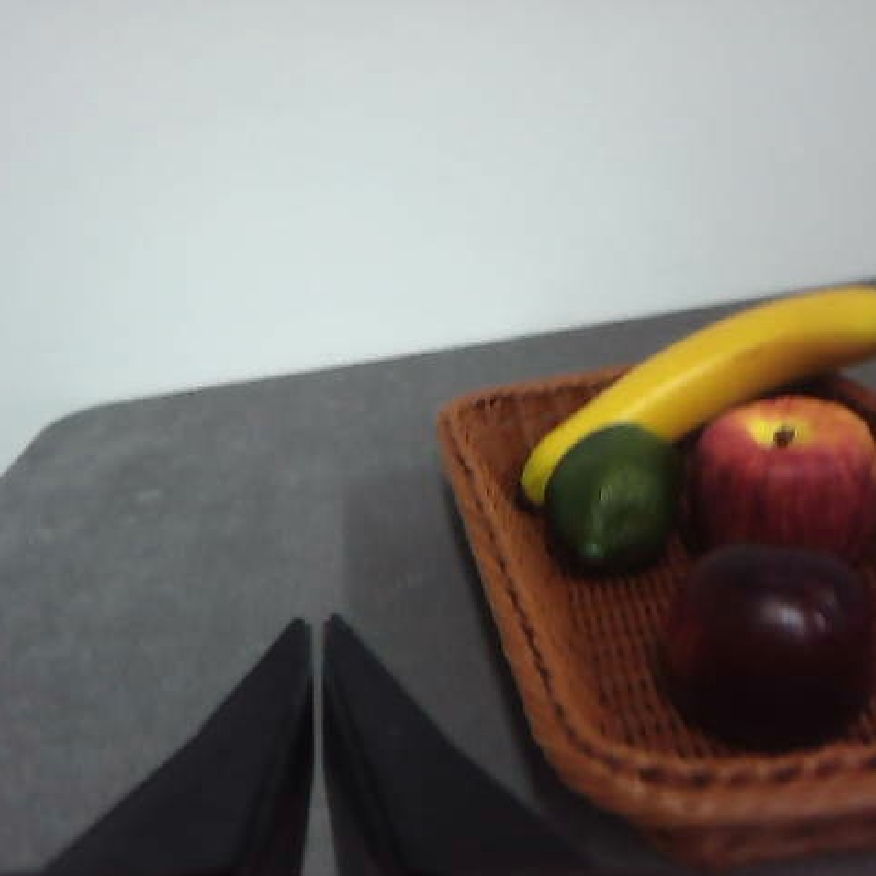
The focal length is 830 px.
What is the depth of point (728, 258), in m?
0.711
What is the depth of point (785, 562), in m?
0.260
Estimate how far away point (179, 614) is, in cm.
42.8
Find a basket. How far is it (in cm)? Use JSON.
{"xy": [711, 803], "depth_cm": 20.4}
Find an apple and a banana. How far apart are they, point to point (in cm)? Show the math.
Apple: at (772, 625), depth ~ 25.0 cm
Banana: at (772, 344), depth ~ 39.4 cm
Gap across the image ~ 12.7 cm
Depth gap = 39.4 - 25.0 = 14.4 cm
Total distance = sqrt(gap across the image**2 + depth gap**2) = sqrt(12.7**2 + 14.4**2) = 19.2 cm
